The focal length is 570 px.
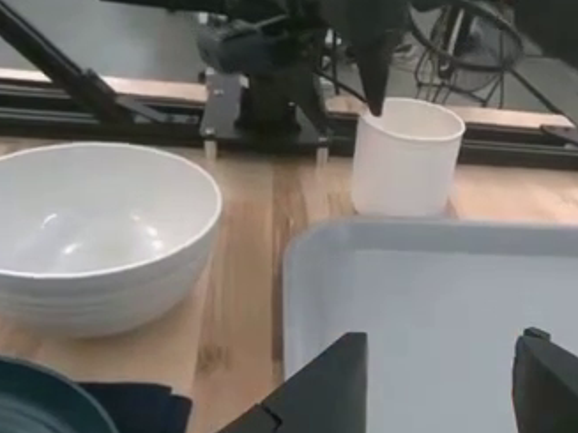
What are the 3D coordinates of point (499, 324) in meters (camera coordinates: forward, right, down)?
(0.380, 0.145, 0.074)

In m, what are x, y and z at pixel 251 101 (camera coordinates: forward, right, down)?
(0.588, -0.033, -0.111)

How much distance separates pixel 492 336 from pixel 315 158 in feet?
0.905

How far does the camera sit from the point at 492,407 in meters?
0.316

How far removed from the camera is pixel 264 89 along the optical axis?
578 millimetres

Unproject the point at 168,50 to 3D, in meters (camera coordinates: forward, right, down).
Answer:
(3.273, -0.615, -0.875)

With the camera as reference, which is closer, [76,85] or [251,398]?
[251,398]

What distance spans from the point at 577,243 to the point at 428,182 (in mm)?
138

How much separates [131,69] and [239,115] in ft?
8.317

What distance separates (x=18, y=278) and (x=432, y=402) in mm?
221

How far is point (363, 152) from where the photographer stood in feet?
1.532

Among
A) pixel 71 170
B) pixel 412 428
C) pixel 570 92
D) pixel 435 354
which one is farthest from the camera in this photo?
pixel 570 92

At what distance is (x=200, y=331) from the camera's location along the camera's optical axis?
367 millimetres

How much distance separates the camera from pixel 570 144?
2.063 ft

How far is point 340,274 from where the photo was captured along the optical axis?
1.378ft

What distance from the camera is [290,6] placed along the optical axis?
40.1 centimetres

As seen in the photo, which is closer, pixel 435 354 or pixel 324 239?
pixel 435 354

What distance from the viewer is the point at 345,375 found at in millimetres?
83

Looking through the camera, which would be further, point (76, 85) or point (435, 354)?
point (76, 85)

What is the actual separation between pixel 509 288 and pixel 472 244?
0.052 m

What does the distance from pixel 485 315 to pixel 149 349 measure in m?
0.220

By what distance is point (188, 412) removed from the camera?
310mm

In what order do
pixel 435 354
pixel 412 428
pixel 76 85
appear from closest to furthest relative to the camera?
pixel 412 428, pixel 435 354, pixel 76 85
